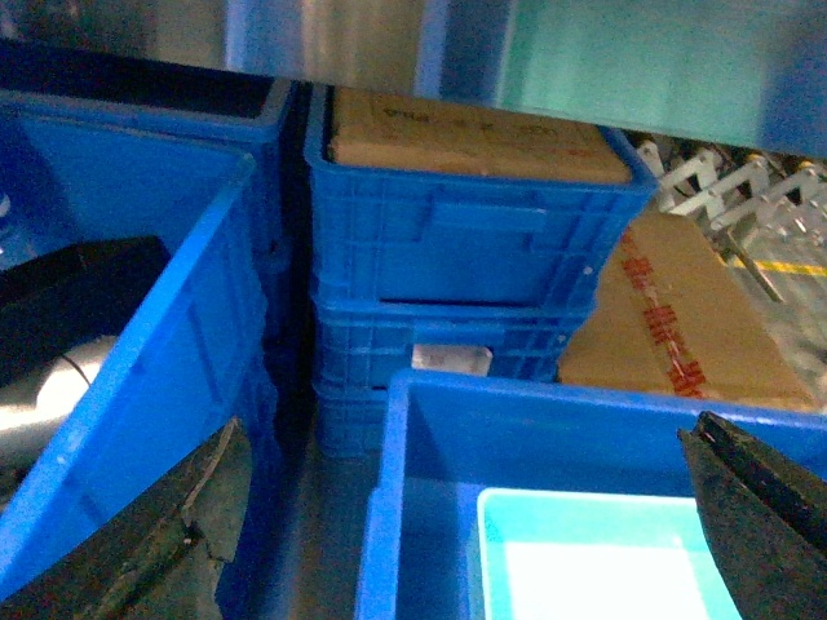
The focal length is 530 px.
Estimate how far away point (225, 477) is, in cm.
8.7
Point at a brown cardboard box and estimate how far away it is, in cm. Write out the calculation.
Location: (397, 132)
Edges: (333, 124), (627, 166)
Apparent span = √((627 − 333)² + (166 − 124)²) = 297 px
True span ≈ 29.6 cm
Distance from the camera = focal length × true span / apparent span = 530 × 29.6 / 297 = 52.8 cm
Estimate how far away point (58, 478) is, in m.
0.23
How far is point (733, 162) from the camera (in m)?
1.06
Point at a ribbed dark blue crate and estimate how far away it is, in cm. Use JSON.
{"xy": [366, 339], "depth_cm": 59.7}
